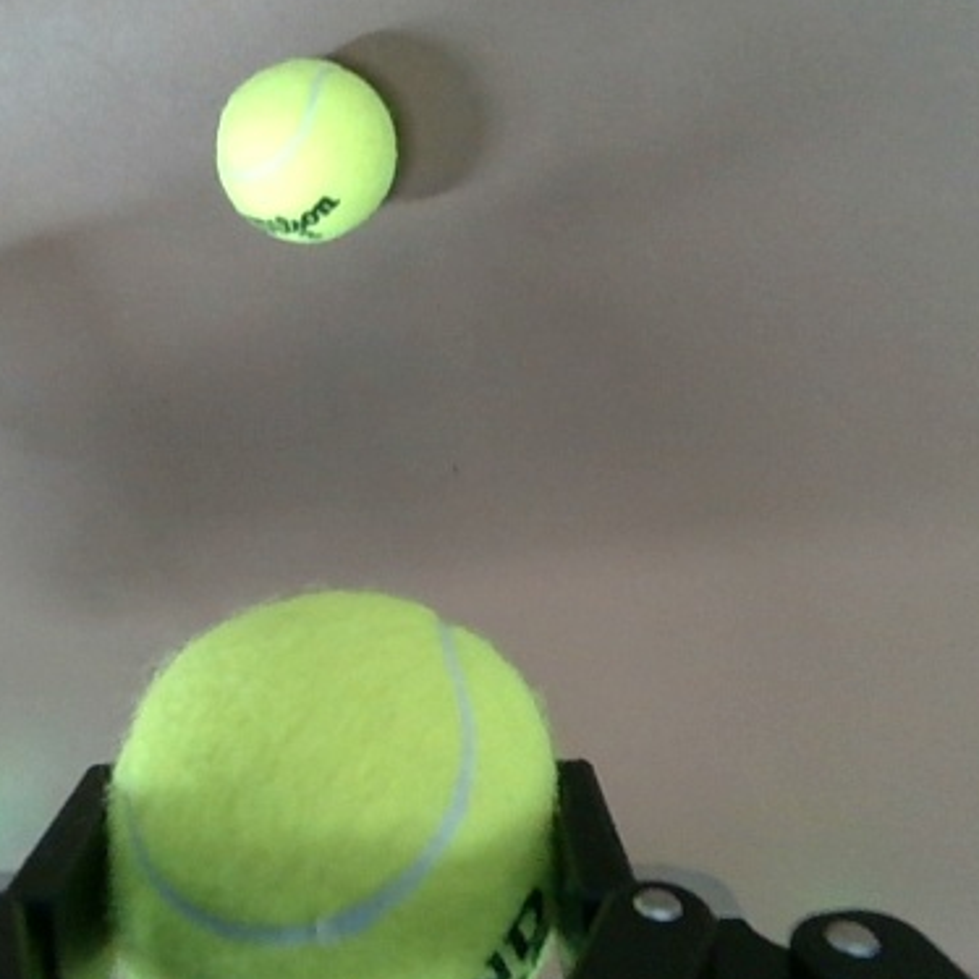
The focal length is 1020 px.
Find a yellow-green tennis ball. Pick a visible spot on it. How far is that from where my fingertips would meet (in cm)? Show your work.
Where the fingertips would meet: at (339, 802), depth ≈ 16.4 cm
Yellow-green tennis ball: at (333, 783), depth ≈ 12.2 cm
Forward = object depth - fingertip depth = 12.2 - 16.4 = -4.2 cm
Right of the fingertips ≈ 0.2 cm
Down from the fingertips ≈ -1.8 cm
Total distance = √(forward² + right² + down²) = √((-4.2)² + 0.2² + (-1.8)²) = 4.6 cm
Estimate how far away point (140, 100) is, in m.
0.440
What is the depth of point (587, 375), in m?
0.434
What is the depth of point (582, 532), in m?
0.476
